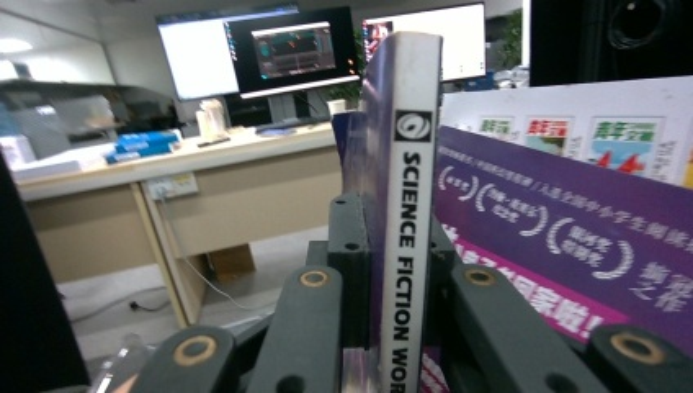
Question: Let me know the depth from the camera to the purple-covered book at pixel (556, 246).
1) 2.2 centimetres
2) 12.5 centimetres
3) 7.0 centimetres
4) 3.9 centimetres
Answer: 2

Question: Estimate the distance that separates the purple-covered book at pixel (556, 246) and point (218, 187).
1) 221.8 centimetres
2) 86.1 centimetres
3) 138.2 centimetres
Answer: 3

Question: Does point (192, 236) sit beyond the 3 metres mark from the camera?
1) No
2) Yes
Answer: 1

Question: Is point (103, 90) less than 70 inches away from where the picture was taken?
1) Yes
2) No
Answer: 2

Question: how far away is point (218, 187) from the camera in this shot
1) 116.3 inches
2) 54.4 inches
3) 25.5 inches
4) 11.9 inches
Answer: 2

